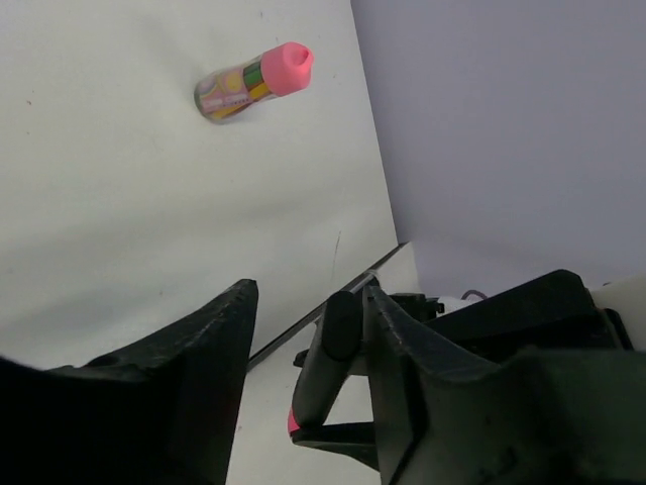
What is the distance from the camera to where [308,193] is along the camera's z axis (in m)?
0.570

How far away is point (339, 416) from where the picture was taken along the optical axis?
59.0 cm

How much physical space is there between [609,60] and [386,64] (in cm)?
36.6

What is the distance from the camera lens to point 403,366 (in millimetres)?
74

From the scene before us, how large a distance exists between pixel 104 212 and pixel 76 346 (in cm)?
10.7

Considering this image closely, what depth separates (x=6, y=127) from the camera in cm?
27.1

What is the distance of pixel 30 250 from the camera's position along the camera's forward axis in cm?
27.7

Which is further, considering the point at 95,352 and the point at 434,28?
the point at 434,28

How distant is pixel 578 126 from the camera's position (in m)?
0.646

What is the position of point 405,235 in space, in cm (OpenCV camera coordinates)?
(17.8, -2.2, 86.0)

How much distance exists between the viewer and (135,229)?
1.131 ft

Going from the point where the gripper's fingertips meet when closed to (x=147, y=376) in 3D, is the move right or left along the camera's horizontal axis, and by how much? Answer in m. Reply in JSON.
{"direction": "left", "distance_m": 0.021}

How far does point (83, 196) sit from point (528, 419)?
349 mm

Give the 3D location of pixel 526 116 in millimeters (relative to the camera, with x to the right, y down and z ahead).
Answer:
(351, -223, 679)

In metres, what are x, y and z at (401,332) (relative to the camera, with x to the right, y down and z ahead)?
(0.018, 0.020, 0.093)

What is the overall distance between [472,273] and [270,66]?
61.7cm

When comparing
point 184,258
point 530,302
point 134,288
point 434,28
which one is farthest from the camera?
point 434,28

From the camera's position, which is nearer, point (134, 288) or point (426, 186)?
point (134, 288)

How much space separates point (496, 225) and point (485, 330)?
25.75 inches

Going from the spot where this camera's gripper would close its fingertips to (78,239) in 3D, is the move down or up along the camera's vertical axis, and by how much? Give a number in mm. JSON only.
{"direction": "up", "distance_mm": 21}

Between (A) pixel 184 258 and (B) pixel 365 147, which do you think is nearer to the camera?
(A) pixel 184 258

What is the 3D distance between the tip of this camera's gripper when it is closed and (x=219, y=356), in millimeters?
53

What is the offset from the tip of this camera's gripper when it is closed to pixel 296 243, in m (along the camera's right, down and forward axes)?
(-0.030, -0.021, 0.387)

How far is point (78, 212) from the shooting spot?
306 millimetres

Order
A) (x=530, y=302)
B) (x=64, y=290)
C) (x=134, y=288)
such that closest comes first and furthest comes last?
(x=530, y=302), (x=64, y=290), (x=134, y=288)

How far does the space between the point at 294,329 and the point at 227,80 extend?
0.305 metres

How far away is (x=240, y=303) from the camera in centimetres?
12.7
